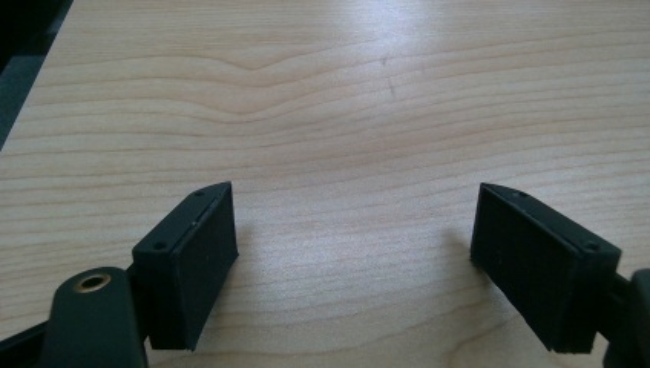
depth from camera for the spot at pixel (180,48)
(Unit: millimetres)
~152 mm.

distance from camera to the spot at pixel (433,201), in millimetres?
~115 mm.

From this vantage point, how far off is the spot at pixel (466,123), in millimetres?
~132 mm.

